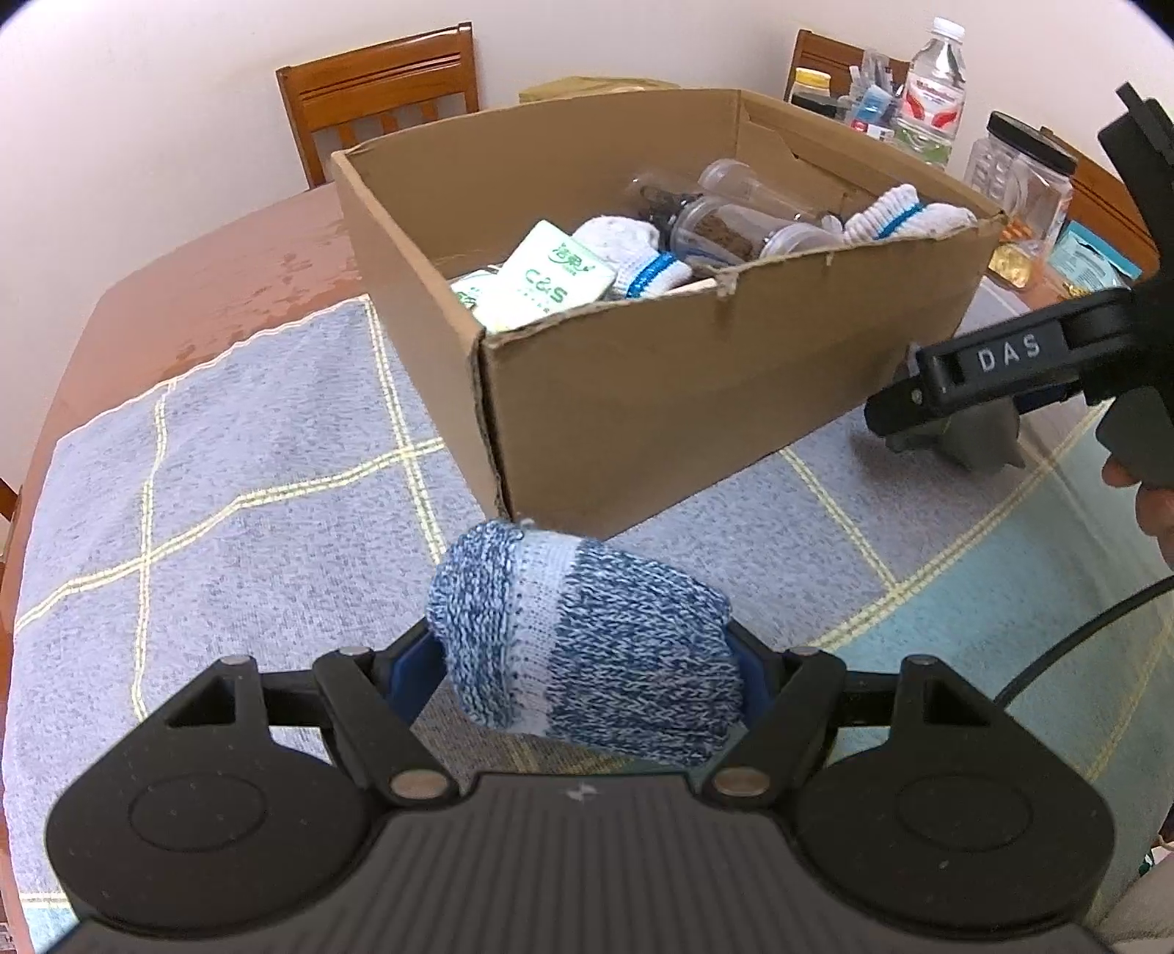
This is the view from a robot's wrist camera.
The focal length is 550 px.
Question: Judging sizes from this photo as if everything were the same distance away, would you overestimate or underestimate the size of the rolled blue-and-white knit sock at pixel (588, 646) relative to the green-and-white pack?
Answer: overestimate

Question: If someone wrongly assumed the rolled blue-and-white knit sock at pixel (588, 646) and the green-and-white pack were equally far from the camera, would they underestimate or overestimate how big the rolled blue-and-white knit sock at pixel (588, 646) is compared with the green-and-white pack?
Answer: overestimate

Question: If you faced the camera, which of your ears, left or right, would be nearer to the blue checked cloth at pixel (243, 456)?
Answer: right

